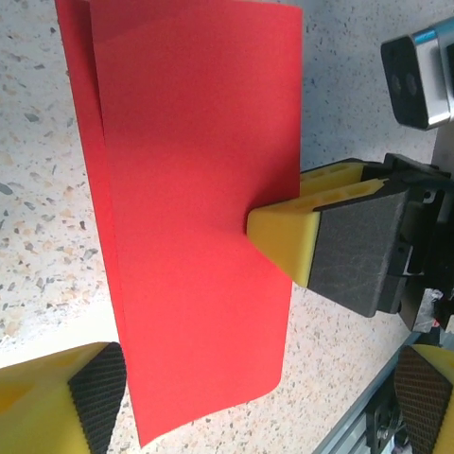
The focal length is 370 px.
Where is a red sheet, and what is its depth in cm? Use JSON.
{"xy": [190, 117], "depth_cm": 14.9}
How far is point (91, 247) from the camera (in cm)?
14.9
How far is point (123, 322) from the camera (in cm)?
15.9
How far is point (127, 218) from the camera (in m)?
0.151
